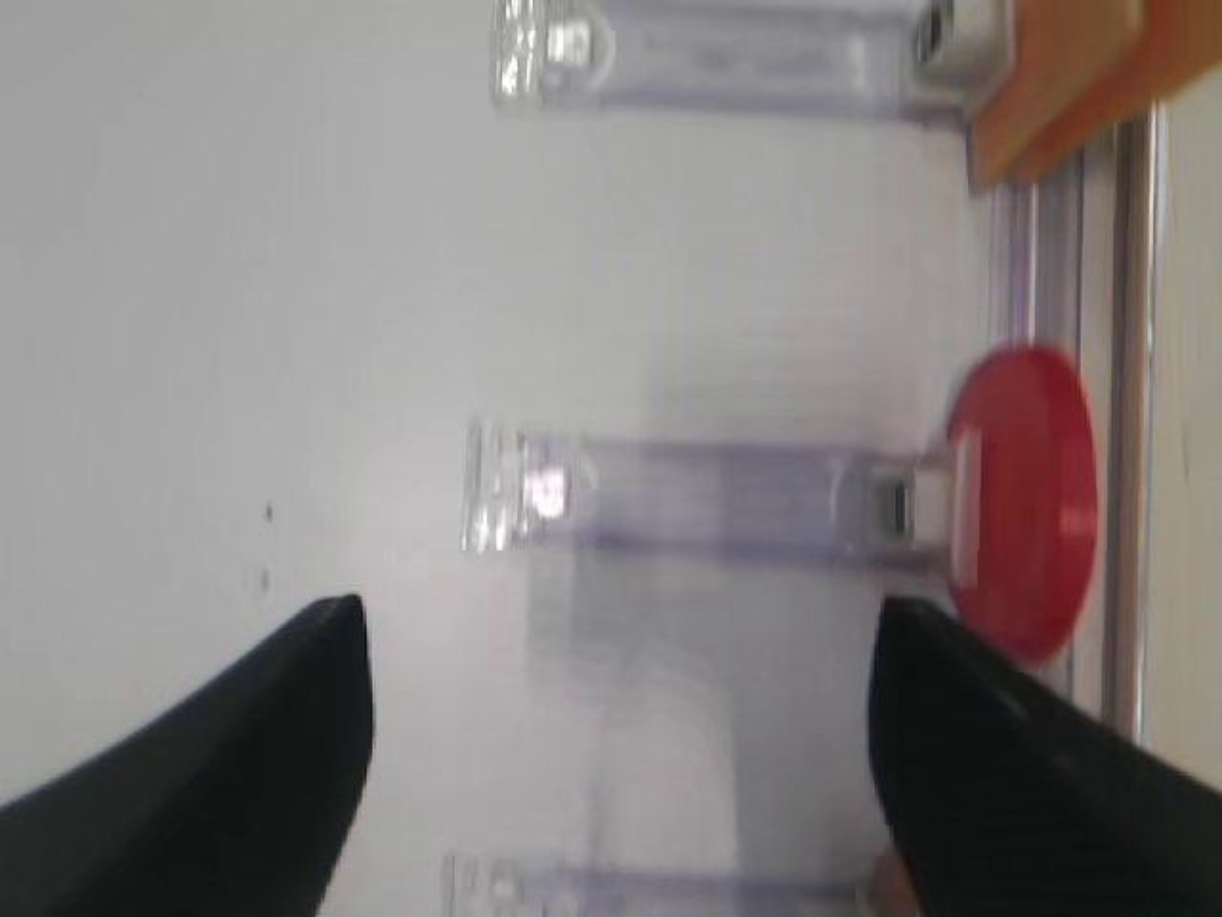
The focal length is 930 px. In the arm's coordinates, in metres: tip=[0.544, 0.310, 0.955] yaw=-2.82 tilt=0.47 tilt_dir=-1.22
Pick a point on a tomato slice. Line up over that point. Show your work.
Tomato slice: at (1022, 501)
Going straight down, the gripper lands at: (622, 559)
Offset right in the picture ≈ 0.099 m
Offset up in the picture ≈ 0.016 m
Picture right, in the arm's axes = (cos(yaw), sin(yaw)) = (cos(-2.82), sin(-2.82)) = (-0.949, -0.316)
Picture up, in the arm's axes = (-sin(yaw), cos(yaw)) = (0.316, -0.949)
Move = offset right × picture right + offset up × picture up = 0.099 × (-0.949, -0.316) + 0.016 × (0.316, -0.949) = (-0.089, -0.046) m
Target = tip + move = (0.544, 0.310) + (-0.089, -0.046) = (0.455, 0.264) m
Distance to move = √((-0.089)² + (-0.046)²) = 0.100 m
Lined up to begin with (within 0.02 m)? 0.100 ≥ 0.02, so no
